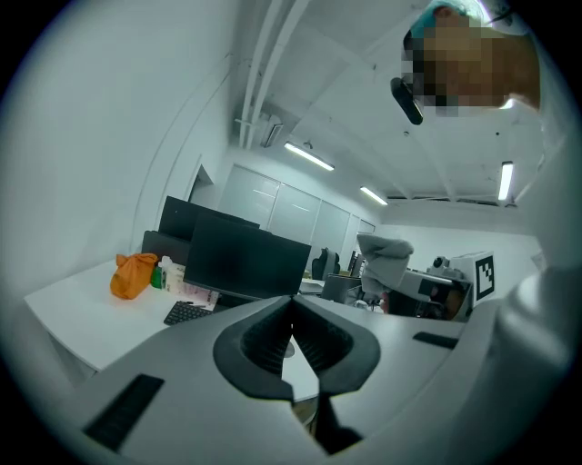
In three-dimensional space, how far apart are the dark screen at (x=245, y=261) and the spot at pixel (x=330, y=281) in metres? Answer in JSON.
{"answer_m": 0.72}
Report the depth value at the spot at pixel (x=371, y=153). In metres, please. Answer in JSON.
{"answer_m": 2.71}
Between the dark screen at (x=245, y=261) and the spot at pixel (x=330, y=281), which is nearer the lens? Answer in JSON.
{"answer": "dark screen at (x=245, y=261)"}
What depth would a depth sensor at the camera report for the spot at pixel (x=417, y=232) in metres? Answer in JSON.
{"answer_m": 3.29}
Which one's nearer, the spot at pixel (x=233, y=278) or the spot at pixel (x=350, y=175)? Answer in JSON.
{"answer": "spot at pixel (x=233, y=278)"}
